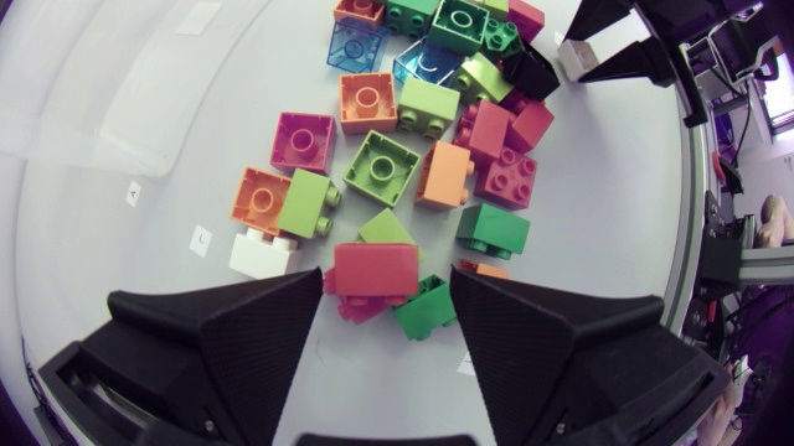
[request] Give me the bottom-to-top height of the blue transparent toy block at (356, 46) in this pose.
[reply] approximately 2.8 cm
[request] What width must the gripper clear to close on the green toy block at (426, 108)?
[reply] approximately 3.1 cm
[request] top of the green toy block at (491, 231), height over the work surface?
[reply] approximately 3.1 cm
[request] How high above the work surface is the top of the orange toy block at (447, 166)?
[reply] approximately 3.1 cm
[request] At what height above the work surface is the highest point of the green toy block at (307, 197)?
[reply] approximately 3.1 cm
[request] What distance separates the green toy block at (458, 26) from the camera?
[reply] approximately 14.1 cm
